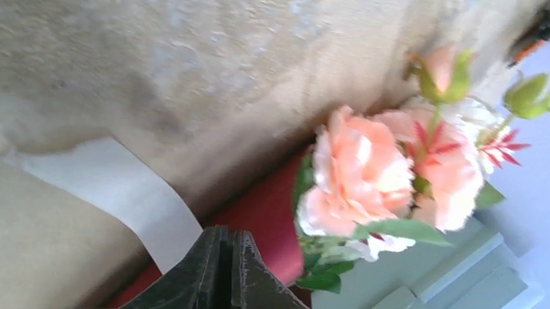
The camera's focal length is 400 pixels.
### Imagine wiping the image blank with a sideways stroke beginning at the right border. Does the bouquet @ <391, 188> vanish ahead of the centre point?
yes

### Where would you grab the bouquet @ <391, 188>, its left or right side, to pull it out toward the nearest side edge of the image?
right

